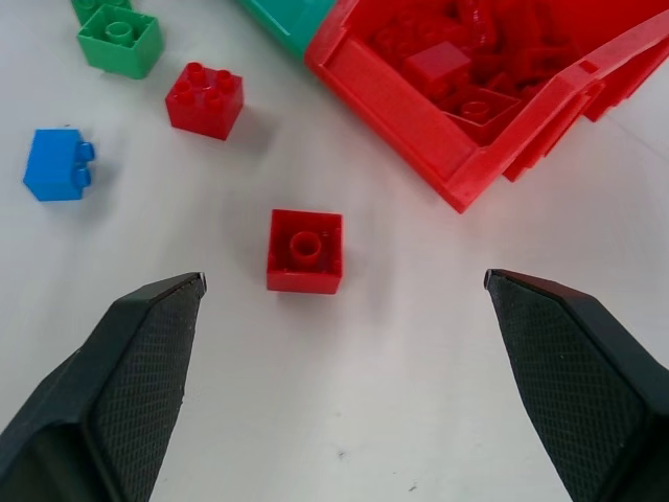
Could you estimate how far the surface at (248,134) is from the camera?
A. 36 cm
B. 23 cm
Answer: B.
Between the surface at (529,384) and the surface at (97,49), which is at greater depth?
A. the surface at (97,49)
B. the surface at (529,384)
Answer: A.
what is distance of the surface at (407,53) to the camera
A. 22 cm
B. 10 cm
Answer: A.
Need the closer of the surface at (459,110) and the surface at (575,448) to the camera.
A. the surface at (459,110)
B. the surface at (575,448)
Answer: B.
Find the depth of the surface at (154,300).
A. 8 cm
B. 16 cm
Answer: A.
